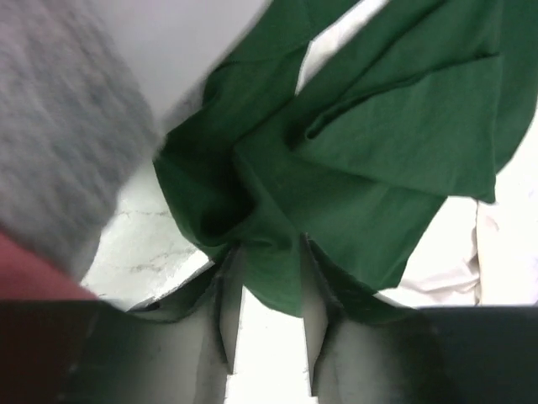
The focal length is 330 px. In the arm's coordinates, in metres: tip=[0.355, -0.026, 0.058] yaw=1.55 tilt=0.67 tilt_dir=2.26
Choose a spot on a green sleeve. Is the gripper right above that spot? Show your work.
Green sleeve: at (370, 126)
Spot straight below the gripper: (237, 213)
Error right in the image ≈ 0.092 m
Error up in the image ≈ 0.034 m
Image right, in the arm's axes = (cos(yaw), sin(yaw)) = (cos(1.55), sin(1.55)) = (0.021, 1.000)
Image up, in the arm's axes = (-sin(yaw), cos(yaw)) = (-1.000, 0.021)
Move = error right × image right + error up × image up = 0.092 × (0.021, 1.000) + 0.034 × (-1.000, 0.021) = (-0.032, 0.093) m
New position = tip + move = (0.355, -0.026) + (-0.032, 0.093) = (0.323, 0.067) m
Distance to move = √((-0.032)² + 0.093²) = 0.098 m
Lined up (within 0.02 m)? 0.098 ≥ 0.02, so no
